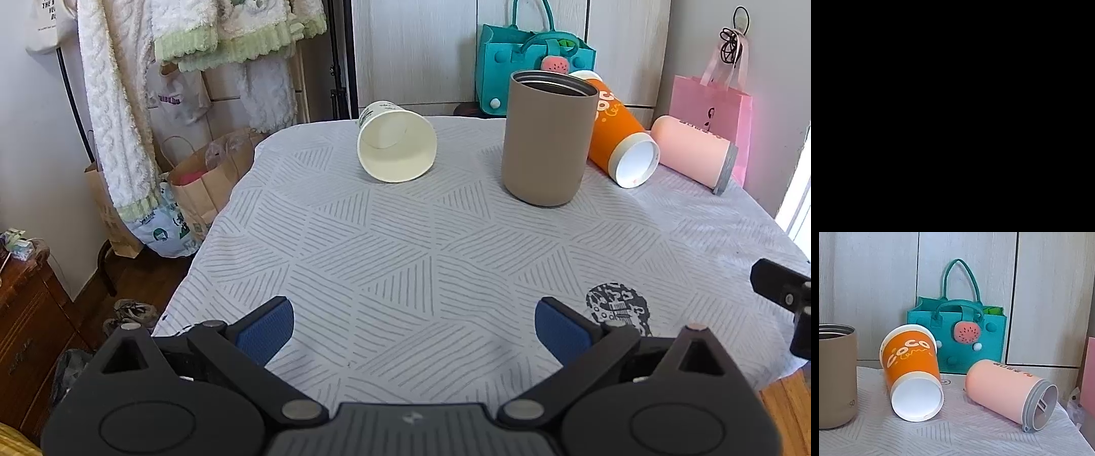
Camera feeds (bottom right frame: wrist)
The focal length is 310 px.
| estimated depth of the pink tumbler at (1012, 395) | 35.2 centimetres |
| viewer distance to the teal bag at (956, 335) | 90.0 centimetres |
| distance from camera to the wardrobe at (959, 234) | 106.0 centimetres |
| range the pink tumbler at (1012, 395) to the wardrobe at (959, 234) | 84.2 centimetres |
